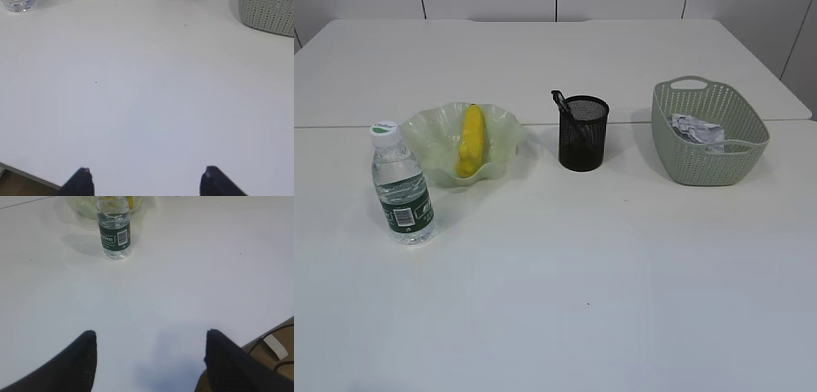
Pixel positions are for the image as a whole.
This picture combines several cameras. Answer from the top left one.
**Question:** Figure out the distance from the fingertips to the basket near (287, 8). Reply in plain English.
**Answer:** My estimate: 44.6 cm.

